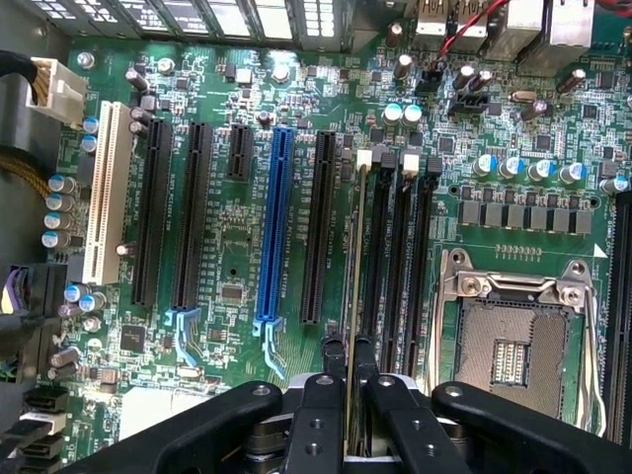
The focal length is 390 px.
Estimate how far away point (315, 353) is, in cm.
18.8
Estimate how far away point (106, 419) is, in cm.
19.2
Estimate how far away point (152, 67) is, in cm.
19.5
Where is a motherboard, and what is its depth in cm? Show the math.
Location: (269, 201)
Edge pixels: (50, 251), (614, 238)
Span in pixels = √((614 − 50)² + (251 − 238)²) = 564 px
Physical span ≈ 27.6 cm
Distance = focal length × physical span ÷ span in pixels = 390 × 27.6 ÷ 564 = 19.1 cm
